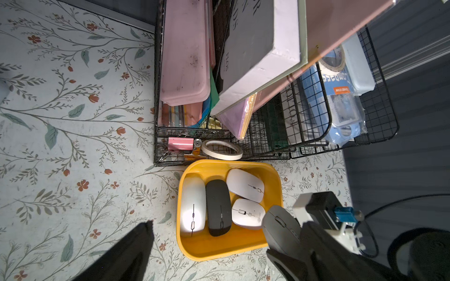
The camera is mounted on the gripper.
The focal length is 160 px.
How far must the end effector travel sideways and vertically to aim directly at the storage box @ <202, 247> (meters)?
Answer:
0.042 metres left; 0.218 metres down
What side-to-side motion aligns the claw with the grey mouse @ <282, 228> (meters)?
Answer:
0.092 metres right
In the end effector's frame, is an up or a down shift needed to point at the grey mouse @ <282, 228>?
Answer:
down
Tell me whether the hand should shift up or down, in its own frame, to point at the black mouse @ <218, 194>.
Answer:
down
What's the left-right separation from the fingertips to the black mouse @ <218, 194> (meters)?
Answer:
0.013 metres left
